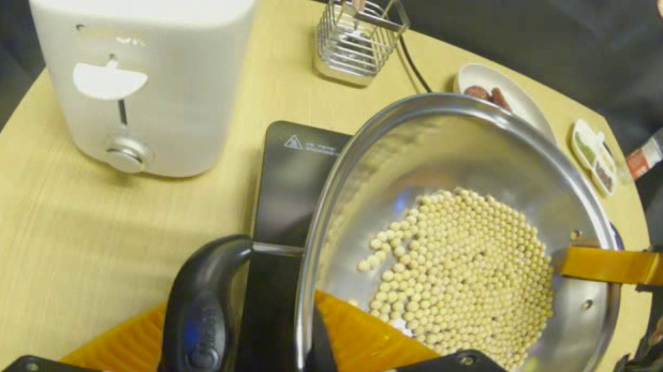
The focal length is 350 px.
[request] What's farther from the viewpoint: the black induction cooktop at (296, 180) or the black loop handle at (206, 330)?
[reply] The black induction cooktop, by depth.
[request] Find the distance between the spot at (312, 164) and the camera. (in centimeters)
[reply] The camera is 24.2 cm from the spot at (312, 164).
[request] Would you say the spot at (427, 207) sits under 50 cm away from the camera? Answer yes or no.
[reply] yes
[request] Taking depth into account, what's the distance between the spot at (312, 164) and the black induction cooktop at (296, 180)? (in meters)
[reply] The distance is about 0.021 m.
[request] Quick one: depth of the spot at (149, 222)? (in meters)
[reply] Looks like 0.229 m.
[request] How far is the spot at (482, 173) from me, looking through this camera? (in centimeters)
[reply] About 26.0 cm from the camera.
